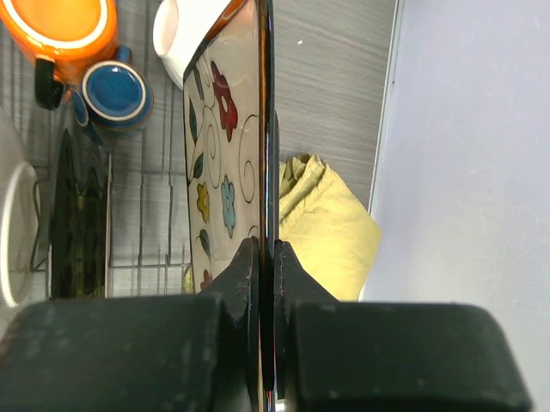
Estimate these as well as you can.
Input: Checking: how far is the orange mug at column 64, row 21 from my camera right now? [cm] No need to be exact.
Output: About 26 centimetres from the camera.
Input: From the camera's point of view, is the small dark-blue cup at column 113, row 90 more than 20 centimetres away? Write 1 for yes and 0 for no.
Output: 1
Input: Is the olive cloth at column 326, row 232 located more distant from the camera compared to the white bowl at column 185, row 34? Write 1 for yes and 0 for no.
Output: 1
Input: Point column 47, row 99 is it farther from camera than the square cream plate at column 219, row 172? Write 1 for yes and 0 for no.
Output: 1
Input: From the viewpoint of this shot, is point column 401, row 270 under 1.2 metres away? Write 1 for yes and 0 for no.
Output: 1
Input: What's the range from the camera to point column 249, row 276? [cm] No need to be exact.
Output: Looks like 10 centimetres.
